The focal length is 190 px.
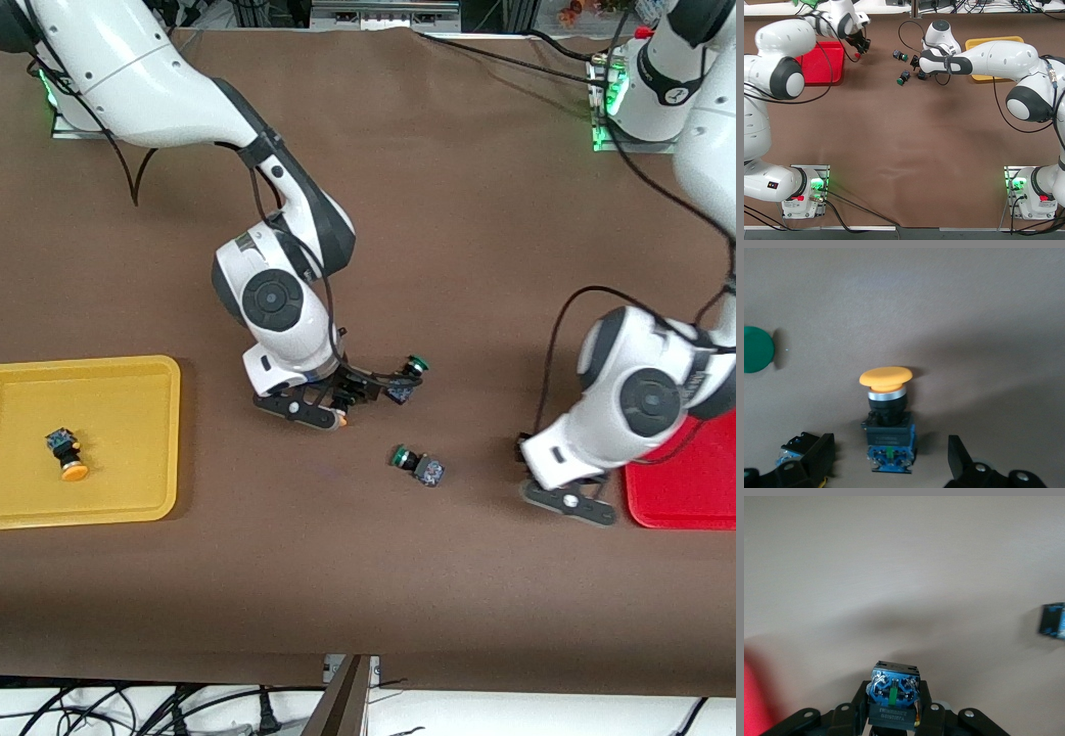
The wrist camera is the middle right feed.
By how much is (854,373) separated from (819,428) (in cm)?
6.6

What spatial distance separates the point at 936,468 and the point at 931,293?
0.485ft

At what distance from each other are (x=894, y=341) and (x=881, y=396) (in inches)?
1.86

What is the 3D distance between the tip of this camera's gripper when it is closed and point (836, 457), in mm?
65

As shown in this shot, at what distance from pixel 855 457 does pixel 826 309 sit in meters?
0.136

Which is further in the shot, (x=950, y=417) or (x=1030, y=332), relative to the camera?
(x=950, y=417)

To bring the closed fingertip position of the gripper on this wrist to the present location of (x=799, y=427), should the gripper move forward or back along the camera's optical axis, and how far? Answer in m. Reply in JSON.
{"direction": "forward", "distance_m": 0.020}

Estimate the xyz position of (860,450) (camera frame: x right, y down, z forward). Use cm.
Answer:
(-4.2, 7.6, 17.9)

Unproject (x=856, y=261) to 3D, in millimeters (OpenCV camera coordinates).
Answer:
(-38, -84, 151)

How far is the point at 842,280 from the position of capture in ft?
0.508

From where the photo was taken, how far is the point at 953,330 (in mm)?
148

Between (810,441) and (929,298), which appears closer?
(929,298)

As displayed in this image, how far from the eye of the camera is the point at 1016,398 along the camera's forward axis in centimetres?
15.0

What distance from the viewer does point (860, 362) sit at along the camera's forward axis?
0.538 ft

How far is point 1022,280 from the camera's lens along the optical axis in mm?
136

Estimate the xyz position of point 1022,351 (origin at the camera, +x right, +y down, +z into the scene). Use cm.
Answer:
(8.7, -1.3, 14.3)

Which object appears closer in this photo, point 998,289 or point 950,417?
point 998,289

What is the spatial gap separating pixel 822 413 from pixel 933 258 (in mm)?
160

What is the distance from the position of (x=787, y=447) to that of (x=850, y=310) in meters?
0.126

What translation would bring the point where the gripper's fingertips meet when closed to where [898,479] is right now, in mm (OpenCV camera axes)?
(4, 43, 15)

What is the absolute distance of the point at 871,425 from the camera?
0.473 feet

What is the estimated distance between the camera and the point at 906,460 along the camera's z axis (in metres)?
0.145

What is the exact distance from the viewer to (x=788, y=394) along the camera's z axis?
17.9 centimetres

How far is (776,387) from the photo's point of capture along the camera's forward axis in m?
0.179

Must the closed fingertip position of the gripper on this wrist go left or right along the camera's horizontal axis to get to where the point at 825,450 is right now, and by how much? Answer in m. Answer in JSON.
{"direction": "left", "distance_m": 0.045}
